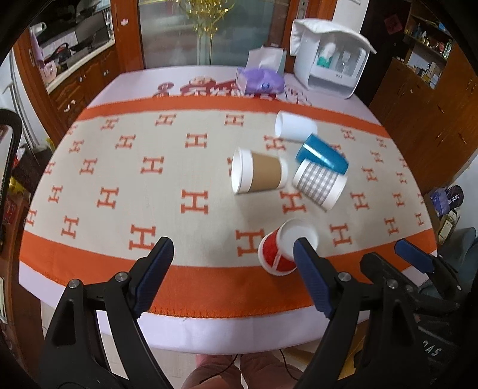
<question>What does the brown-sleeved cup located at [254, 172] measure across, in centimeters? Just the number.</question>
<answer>6.3</answer>
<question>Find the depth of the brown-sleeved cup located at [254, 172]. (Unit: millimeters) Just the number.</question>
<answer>287</answer>
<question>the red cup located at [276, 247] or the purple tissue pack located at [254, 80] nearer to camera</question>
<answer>red cup</answer>
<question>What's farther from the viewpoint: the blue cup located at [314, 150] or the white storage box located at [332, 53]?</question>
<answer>white storage box</answer>
